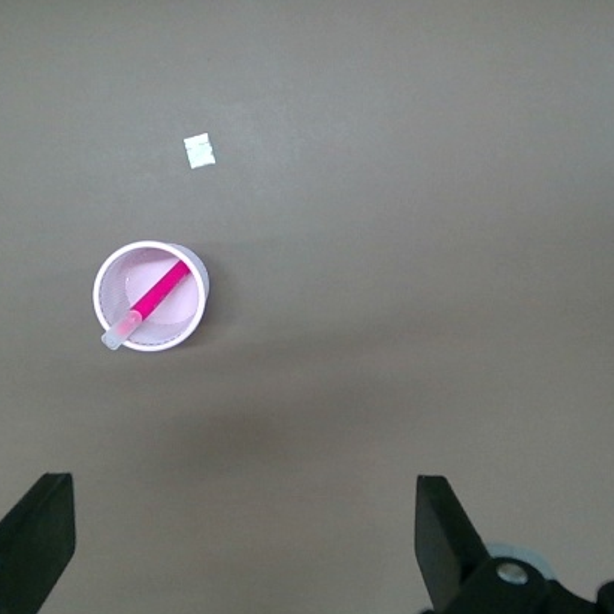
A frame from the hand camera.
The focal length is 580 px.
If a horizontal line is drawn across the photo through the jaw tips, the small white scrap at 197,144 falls above it.
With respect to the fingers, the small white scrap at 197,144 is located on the left.
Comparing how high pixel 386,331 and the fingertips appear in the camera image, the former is higher.
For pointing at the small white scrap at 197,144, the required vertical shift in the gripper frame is up.
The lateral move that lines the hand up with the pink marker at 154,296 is 0.100 metres to the left.
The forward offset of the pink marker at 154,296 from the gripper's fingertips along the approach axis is 0.329 metres.
